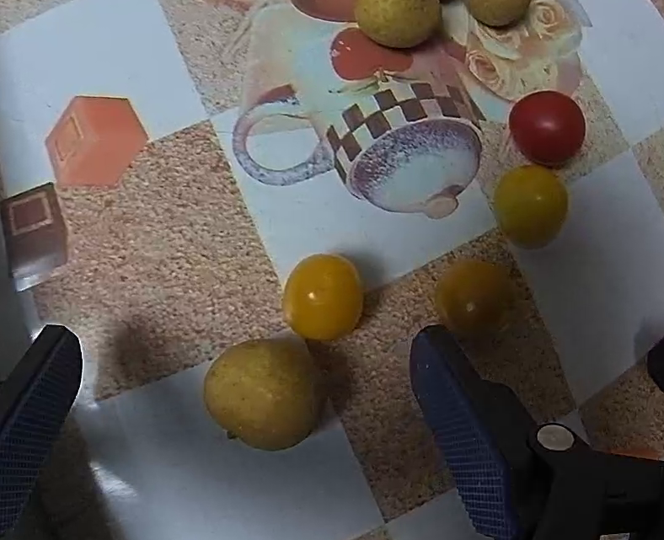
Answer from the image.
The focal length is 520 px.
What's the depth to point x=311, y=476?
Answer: 132 mm.
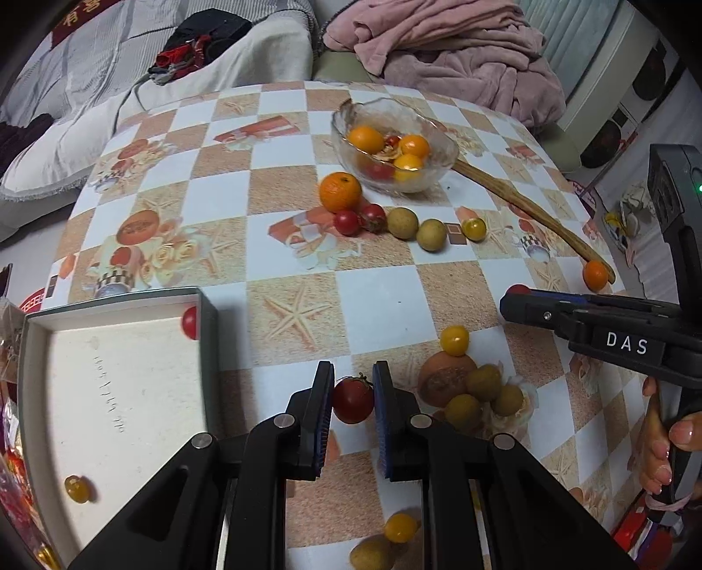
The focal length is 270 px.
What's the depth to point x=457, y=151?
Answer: 221 mm.
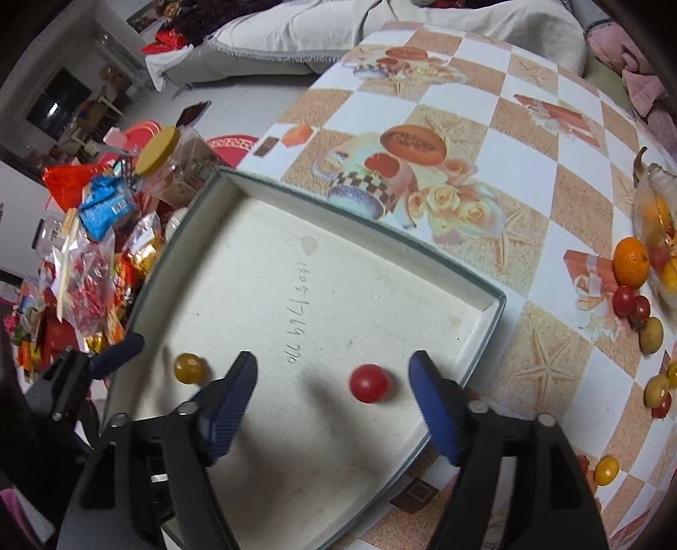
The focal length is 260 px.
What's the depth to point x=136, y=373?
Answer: 181 mm.
